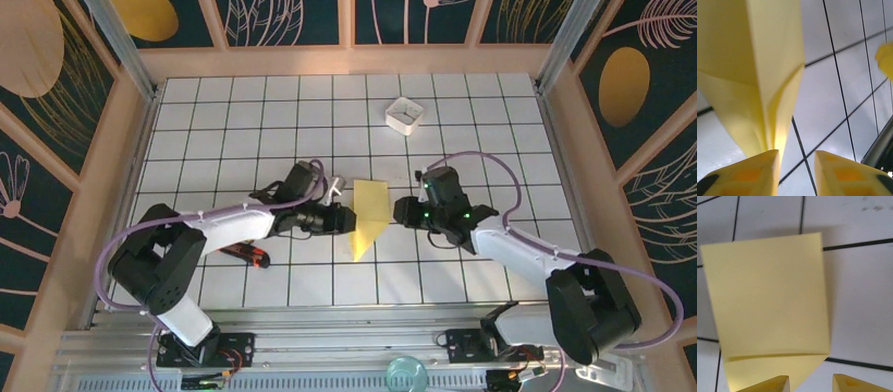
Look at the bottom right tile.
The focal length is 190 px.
Q: in the end effector's frame, how should the end effector translate to align with the paper at pixel (767, 292)? Use metres.
0.036 meters to the left, 0.015 meters up.
Is the paper at pixel (767, 292) still farther away than 0.18 meters along the line the tool tip is pointing?
No.
